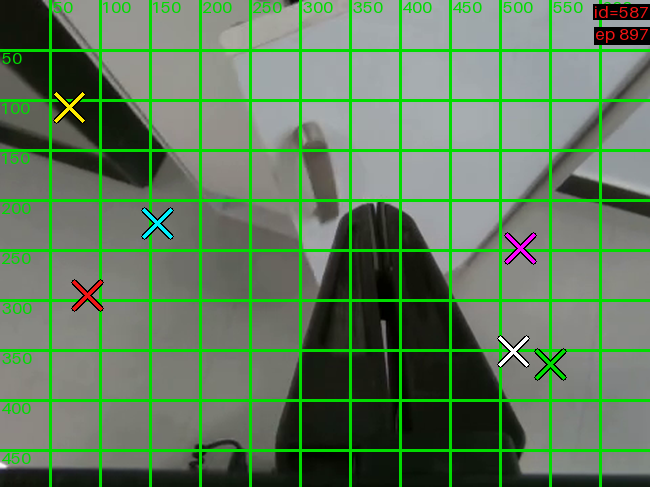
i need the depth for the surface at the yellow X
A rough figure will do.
82 centimeters.
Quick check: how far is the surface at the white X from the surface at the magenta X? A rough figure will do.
23 centimeters.
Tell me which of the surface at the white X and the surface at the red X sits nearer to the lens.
The surface at the white X.
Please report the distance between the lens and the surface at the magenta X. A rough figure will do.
99 centimeters.
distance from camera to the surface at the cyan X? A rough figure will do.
109 centimeters.
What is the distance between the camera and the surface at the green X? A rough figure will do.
92 centimeters.
